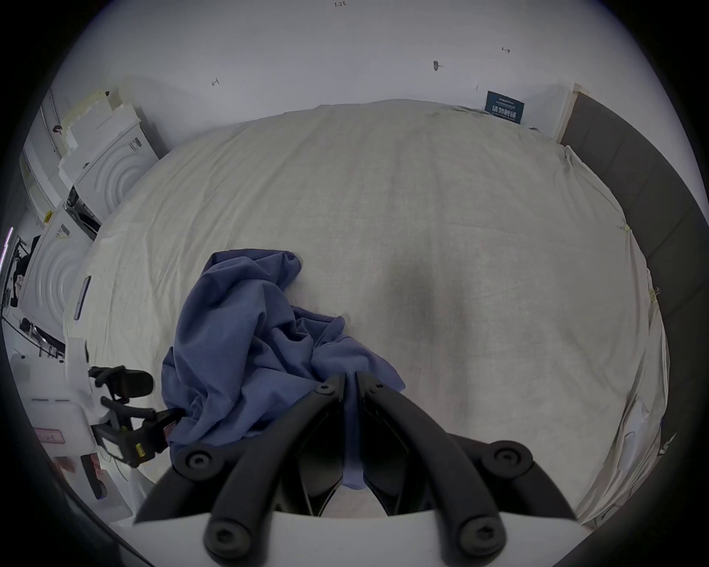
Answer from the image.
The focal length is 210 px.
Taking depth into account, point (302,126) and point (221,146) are 31.6 cm apart.
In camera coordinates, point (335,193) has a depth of 30.6 cm.
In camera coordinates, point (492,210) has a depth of 26.7 cm.
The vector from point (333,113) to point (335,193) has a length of 47.8 cm.
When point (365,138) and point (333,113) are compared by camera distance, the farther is point (333,113).
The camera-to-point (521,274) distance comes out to 21.5 cm.
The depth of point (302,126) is 49.4 cm.
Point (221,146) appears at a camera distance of 53.0 cm.
